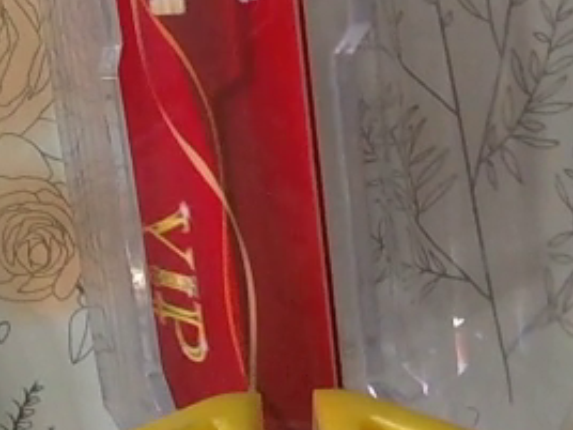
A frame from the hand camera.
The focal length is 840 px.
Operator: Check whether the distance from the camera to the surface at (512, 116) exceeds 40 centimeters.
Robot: No
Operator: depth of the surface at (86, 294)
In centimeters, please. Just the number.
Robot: 17.1
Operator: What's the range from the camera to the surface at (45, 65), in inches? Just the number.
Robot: 6.2
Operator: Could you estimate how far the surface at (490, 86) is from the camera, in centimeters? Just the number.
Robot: 16.6
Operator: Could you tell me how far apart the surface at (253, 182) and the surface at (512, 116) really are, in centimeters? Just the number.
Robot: 6.7
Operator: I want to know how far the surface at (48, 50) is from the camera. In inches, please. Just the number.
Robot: 6.2
